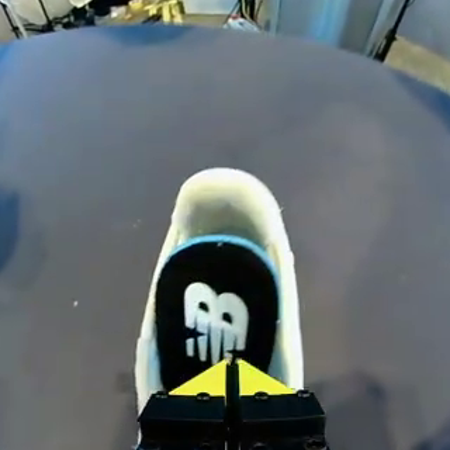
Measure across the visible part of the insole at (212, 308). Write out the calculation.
True size ≈ 5.3 cm
Edge pixels: (155, 317), (278, 299)
Size in the image = √((278 - 155)² + (317 - 299)²) = 124 px
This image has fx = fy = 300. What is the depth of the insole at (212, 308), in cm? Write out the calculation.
Distance from the camera = focal length · true size / size in the image = 300 · 5.3 / 124 = 12.8 cm
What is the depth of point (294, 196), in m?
0.252
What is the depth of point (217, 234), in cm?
13.8
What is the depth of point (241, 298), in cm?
12.6
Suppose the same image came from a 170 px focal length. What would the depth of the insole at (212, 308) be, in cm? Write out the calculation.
Distance from the camera = focal length · true size / size in the image = 170 · 5.3 / 124 = 7.3 cm
